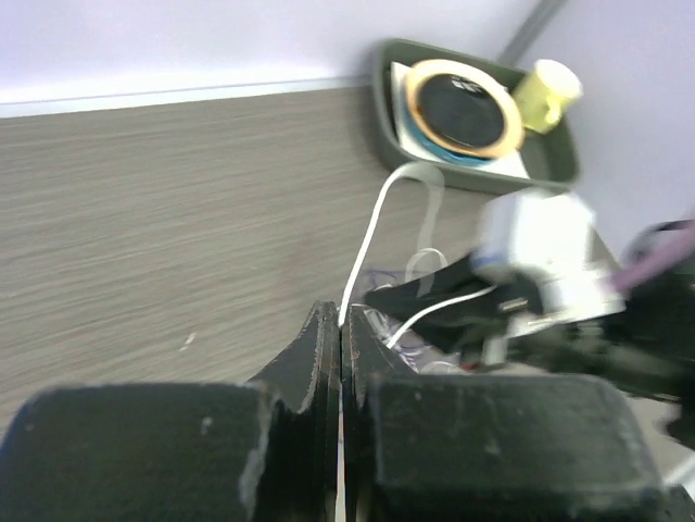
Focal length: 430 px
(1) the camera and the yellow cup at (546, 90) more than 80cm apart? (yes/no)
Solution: No
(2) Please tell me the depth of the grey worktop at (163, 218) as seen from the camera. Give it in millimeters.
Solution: Around 502mm
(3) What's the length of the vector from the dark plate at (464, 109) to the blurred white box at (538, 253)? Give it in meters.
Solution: Around 0.529m
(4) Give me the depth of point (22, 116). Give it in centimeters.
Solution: Around 50.2cm
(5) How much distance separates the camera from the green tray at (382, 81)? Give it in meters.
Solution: Around 0.659m
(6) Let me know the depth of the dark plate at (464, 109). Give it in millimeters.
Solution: Around 651mm
